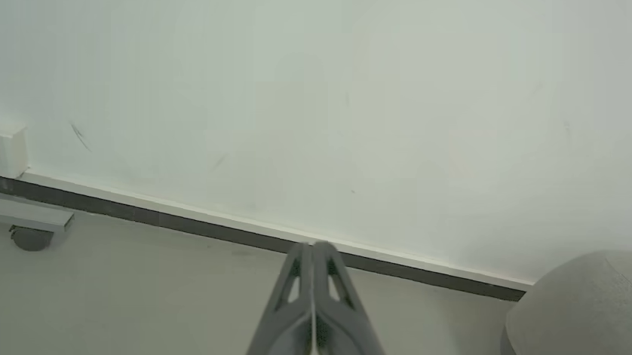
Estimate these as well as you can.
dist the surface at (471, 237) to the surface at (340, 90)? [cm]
I'd say 45.7 centimetres.

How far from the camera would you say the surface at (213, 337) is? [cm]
Close to 59.5 centimetres.

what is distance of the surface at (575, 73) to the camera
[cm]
The camera is 66.8 centimetres from the surface at (575, 73).

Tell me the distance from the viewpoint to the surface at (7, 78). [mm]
628 millimetres from the camera.

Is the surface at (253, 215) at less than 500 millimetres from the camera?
No

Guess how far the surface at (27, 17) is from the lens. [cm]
Roughly 58.7 centimetres from the viewpoint.

